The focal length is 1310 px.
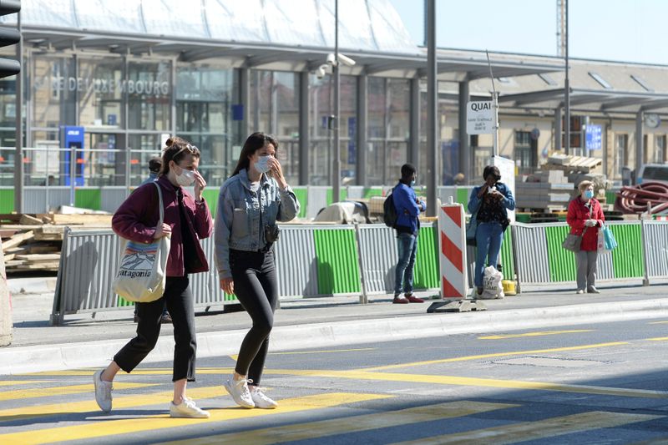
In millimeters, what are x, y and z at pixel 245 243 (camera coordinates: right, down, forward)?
(-589, 140, 8789)

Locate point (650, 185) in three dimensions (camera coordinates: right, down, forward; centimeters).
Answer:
(840, -98, 3494)

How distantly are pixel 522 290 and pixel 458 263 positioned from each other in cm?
501

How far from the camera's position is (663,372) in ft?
34.4

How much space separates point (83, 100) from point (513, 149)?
3227 centimetres

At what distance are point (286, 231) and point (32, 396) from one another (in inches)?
326

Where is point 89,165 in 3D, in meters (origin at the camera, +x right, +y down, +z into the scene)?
(-6.68, -1.55, 35.94)

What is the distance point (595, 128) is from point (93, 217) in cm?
3218

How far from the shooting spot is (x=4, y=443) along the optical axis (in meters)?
7.47

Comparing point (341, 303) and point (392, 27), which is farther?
point (392, 27)

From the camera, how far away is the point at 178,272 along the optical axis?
8516 mm

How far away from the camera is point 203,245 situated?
1661cm

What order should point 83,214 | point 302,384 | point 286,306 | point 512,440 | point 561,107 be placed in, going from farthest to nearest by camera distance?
point 561,107 → point 83,214 → point 286,306 → point 302,384 → point 512,440

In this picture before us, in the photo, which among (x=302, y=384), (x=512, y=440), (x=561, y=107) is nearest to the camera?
(x=512, y=440)

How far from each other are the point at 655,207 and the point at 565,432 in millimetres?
25787

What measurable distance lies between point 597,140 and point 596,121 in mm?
18795

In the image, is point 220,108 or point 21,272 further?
point 220,108

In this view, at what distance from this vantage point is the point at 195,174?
8.58 meters

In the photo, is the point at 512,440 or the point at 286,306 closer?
the point at 512,440

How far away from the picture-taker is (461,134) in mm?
53531

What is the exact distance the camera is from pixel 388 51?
48.3 metres

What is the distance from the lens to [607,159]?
72875 mm

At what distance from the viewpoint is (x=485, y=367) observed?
11.1 meters
